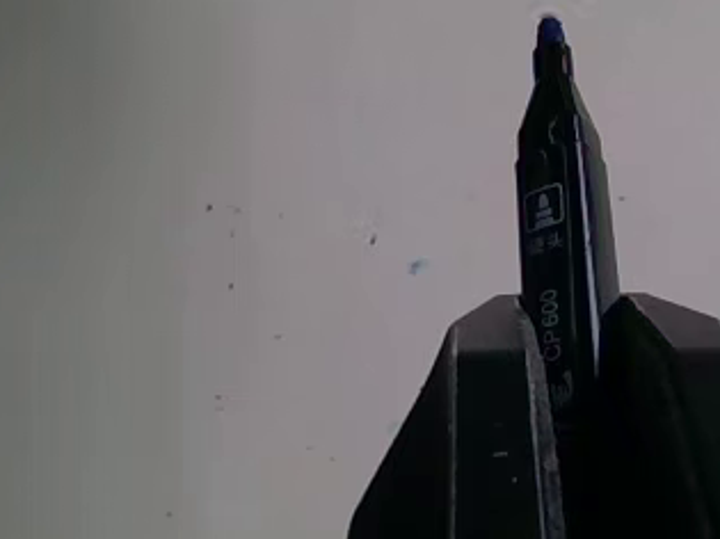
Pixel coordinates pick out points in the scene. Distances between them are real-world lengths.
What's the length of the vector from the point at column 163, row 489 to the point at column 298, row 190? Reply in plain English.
The segment joining the point at column 163, row 489 and the point at column 298, row 190 has a length of 0.08 m.
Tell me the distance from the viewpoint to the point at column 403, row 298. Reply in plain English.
The photo places the point at column 403, row 298 at a depth of 0.22 m.
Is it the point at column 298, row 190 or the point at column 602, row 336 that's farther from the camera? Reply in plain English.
Between the point at column 298, row 190 and the point at column 602, row 336, the greater distance from the camera belongs to the point at column 298, row 190.
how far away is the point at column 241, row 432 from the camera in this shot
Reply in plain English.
The camera is separated from the point at column 241, row 432 by 0.20 m.
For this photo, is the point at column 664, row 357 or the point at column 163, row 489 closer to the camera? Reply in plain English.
Of the two, the point at column 664, row 357 and the point at column 163, row 489, the one nearest the camera is the point at column 664, row 357.
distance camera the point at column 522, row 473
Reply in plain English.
From the lens, the point at column 522, row 473 is about 0.06 m away.
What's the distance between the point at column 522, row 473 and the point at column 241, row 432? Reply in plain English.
The point at column 241, row 432 lies at a distance from the point at column 522, row 473 of about 0.15 m.
